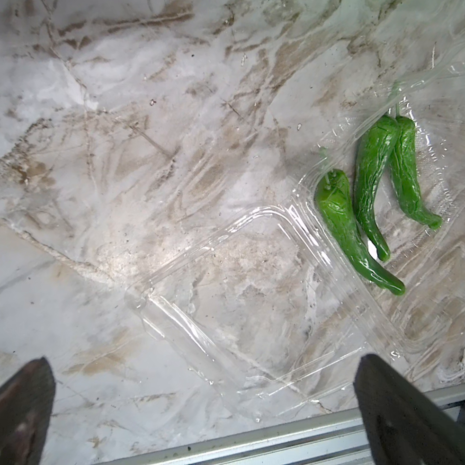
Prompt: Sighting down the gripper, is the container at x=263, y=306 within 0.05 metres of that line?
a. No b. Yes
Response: a.

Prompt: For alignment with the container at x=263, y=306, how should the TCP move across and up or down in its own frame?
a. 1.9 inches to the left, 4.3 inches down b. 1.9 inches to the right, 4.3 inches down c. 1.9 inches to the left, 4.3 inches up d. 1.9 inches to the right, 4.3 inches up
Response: b.

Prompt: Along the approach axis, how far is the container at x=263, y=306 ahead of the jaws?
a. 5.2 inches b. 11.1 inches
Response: a.

